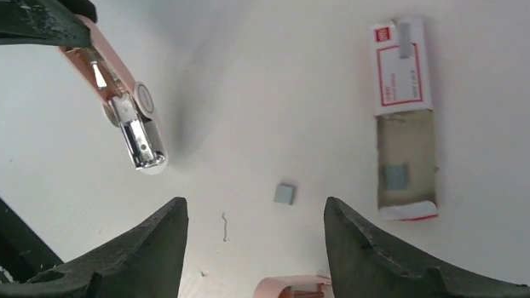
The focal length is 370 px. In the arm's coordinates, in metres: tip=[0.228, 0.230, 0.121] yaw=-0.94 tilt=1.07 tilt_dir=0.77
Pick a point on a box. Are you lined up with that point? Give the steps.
Box: at (401, 81)
Spot straight below the gripper: (299, 212)
Offset right in the image ≈ 0.073 m
Offset up in the image ≈ 0.085 m
Image right, in the arm's axes = (cos(yaw), sin(yaw)) = (cos(-0.94), sin(-0.94)) = (0.590, -0.808)
Image up, in the arm's axes = (-sin(yaw), cos(yaw)) = (0.808, 0.590)
Move = offset right × image right + offset up × image up = 0.073 × (0.590, -0.808) + 0.085 × (0.808, 0.590) = (0.112, -0.009) m
Target = tip + move = (0.228, 0.230) + (0.112, -0.009) = (0.340, 0.221) m
Distance to move = √(0.112² + (-0.009)²) = 0.112 m
Lined up (within 0.02 m)? 0.112 ≥ 0.02, so no
